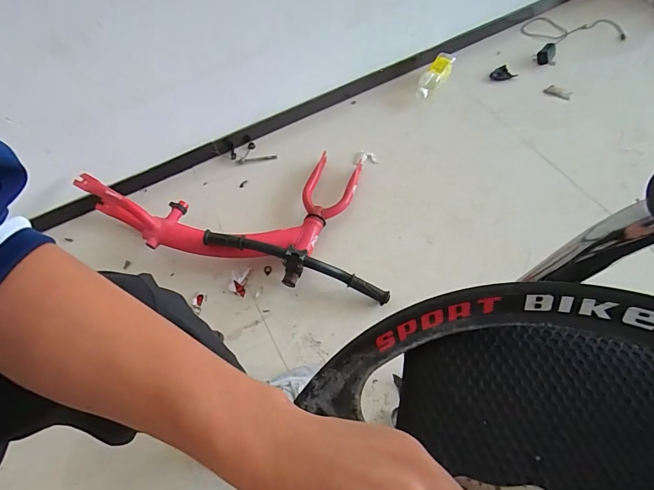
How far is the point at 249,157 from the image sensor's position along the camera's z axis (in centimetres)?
106.5

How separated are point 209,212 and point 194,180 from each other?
9.3 centimetres

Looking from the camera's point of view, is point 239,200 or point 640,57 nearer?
point 239,200

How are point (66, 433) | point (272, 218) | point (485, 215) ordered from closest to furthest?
1. point (66, 433)
2. point (485, 215)
3. point (272, 218)

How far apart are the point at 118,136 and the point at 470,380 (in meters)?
0.874

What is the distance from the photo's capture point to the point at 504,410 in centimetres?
28.7

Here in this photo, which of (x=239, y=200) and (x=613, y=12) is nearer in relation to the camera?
(x=239, y=200)

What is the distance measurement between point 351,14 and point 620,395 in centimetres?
113.2

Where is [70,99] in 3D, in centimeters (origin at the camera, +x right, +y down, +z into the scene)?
(-52.3, -29.6, 79.1)

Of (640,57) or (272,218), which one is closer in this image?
(272,218)

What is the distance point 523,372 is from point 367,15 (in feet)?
3.621

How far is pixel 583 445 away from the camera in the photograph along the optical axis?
272 mm

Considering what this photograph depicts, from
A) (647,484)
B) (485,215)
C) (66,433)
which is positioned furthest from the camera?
(485,215)

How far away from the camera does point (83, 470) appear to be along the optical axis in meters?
0.712

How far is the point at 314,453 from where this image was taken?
19.2cm

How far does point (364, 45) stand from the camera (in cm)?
125.5

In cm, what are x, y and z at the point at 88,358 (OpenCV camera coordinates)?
(-13.2, 6.3, 21.4)

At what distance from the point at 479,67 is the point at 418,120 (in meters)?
0.328

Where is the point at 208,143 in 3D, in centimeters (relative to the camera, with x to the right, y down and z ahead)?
(-31.6, -26.8, 102.7)

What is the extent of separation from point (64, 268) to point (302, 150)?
869 mm

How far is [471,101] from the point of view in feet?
3.548

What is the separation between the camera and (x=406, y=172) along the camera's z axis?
39.58 inches

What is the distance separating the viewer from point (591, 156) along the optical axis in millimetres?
947
